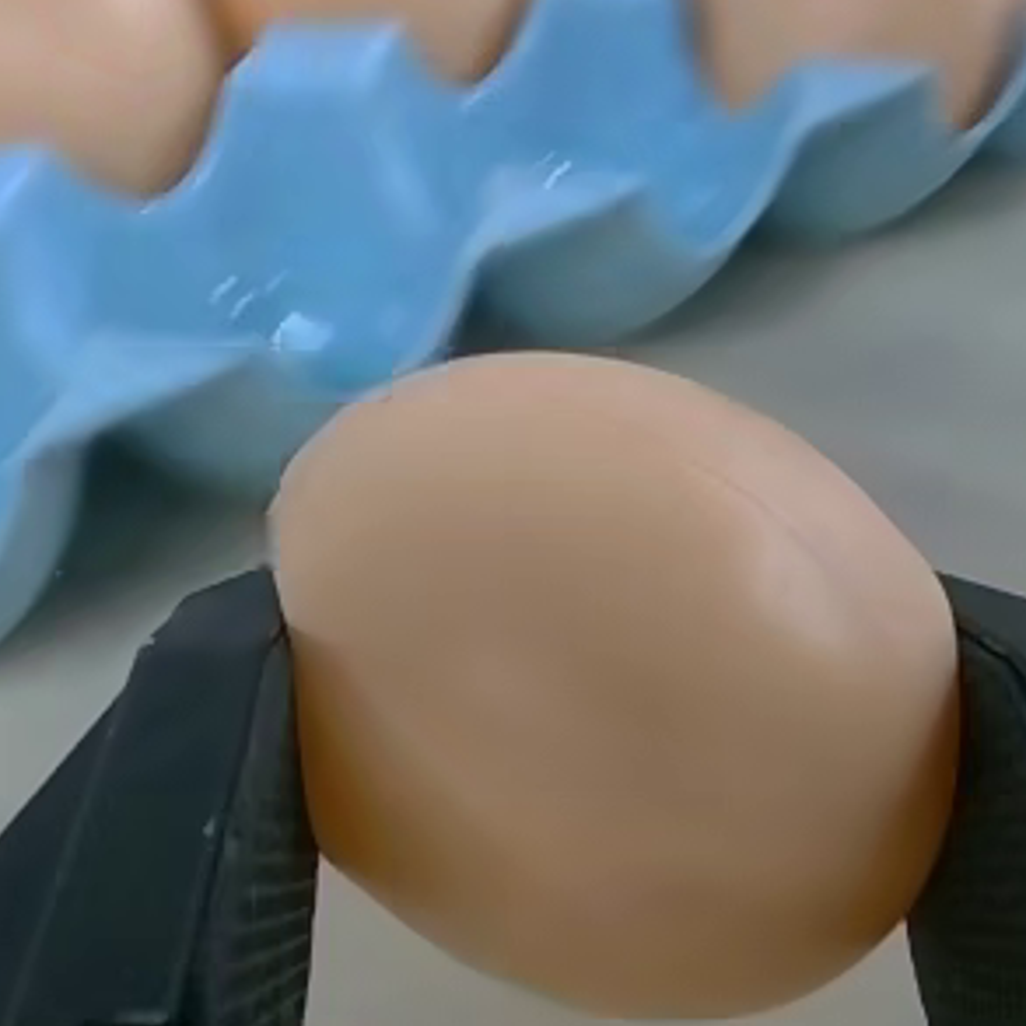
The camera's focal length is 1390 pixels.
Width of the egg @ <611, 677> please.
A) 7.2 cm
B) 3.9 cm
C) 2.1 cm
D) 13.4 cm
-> B
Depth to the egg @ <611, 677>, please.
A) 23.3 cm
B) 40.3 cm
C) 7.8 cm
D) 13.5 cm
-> C
